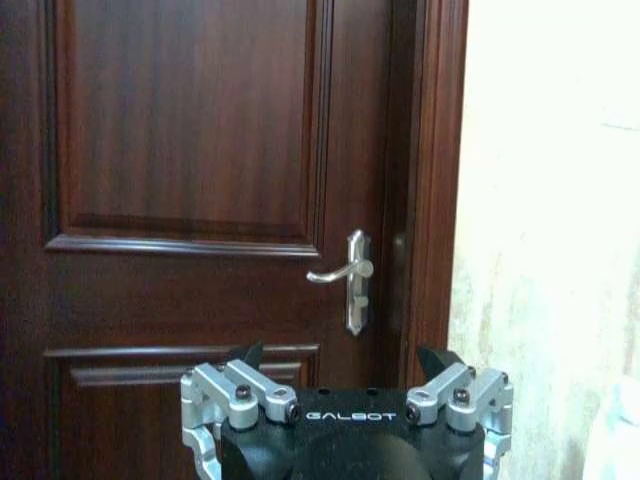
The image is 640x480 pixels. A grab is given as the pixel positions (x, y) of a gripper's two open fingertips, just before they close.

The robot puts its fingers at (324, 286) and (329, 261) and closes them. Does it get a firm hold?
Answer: Yes

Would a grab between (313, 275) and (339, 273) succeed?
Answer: No

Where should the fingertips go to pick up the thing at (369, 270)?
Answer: [[336, 256], [337, 283]]

